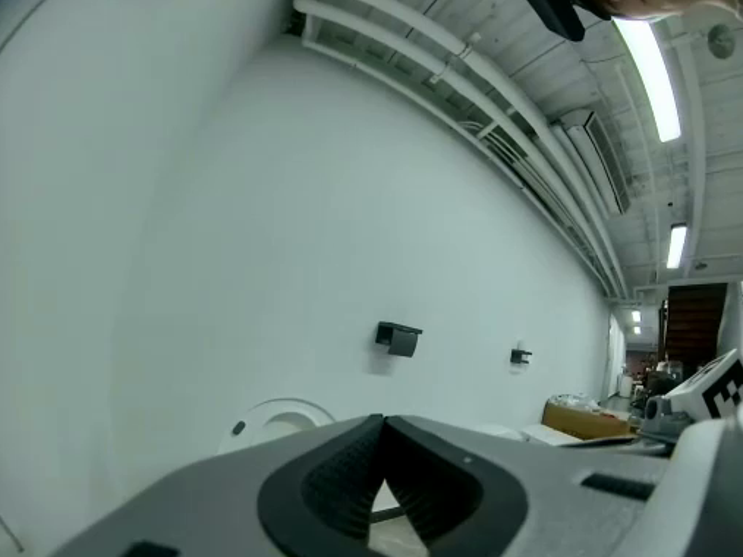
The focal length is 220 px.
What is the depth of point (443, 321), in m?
1.151
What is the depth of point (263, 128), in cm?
72.9
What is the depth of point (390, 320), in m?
1.006
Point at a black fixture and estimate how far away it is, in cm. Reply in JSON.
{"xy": [400, 337], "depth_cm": 90.8}
